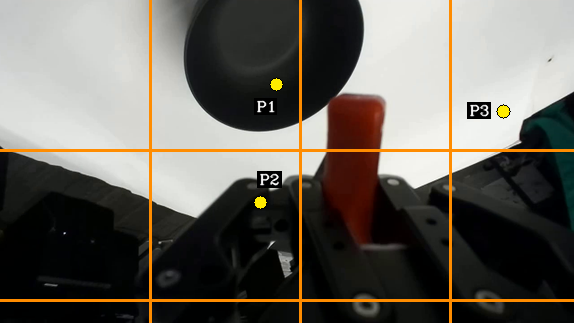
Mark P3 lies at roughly 57.6cm from the camera.
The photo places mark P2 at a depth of 12.2cm.
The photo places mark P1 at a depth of 35.4cm.
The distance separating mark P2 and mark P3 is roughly 60.5cm.
